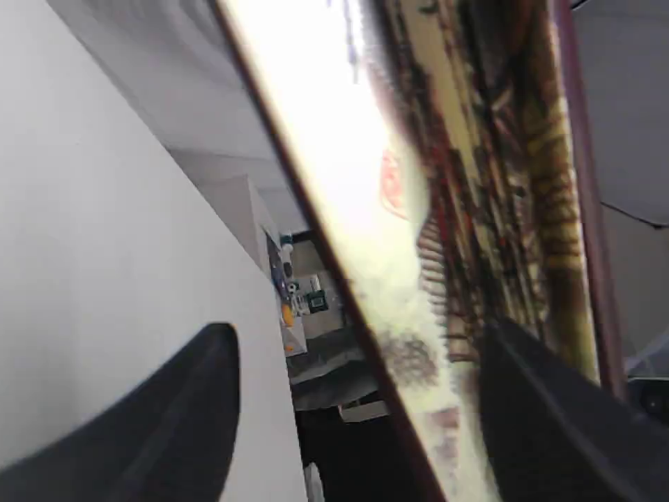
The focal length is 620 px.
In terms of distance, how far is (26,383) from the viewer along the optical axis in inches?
9.85

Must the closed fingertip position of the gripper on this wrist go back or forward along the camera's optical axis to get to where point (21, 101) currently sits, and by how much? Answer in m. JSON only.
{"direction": "forward", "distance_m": 0.173}

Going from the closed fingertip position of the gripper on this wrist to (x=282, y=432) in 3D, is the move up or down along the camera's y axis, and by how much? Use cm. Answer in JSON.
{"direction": "down", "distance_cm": 16.7}

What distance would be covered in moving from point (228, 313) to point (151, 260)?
169 mm

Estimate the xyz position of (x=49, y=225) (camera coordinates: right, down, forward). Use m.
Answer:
(-0.129, -0.012, 0.292)

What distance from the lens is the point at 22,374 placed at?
0.816ft

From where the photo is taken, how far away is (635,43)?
2.365 metres

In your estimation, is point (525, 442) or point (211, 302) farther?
point (211, 302)

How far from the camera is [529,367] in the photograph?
0.315 feet

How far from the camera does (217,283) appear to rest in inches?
22.59

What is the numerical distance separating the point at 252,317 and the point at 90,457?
0.616m

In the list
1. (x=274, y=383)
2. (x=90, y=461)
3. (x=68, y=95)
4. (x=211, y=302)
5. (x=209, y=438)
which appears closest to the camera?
(x=90, y=461)

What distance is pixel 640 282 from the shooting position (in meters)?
4.392

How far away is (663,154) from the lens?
7.810 ft

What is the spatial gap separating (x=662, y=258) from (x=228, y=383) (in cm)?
480.1

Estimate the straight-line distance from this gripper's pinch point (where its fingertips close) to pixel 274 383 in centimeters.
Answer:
61.0

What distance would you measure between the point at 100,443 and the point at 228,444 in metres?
0.035

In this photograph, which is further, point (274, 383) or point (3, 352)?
point (274, 383)

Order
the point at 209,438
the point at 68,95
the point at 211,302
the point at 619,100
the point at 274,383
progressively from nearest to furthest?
the point at 209,438, the point at 68,95, the point at 211,302, the point at 274,383, the point at 619,100

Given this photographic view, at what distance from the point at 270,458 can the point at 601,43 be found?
2.326 meters

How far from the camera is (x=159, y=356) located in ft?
1.290

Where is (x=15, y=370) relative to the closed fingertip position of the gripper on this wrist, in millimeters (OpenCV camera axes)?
(-126, 17, 124)

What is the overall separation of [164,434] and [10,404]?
0.190 meters

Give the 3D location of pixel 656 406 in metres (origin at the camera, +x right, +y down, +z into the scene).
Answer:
(0.151, 0.073, 0.294)

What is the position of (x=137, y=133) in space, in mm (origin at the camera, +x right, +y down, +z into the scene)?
(-139, -84, 450)

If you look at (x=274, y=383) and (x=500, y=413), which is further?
(x=274, y=383)

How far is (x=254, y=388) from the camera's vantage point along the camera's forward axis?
60.8cm
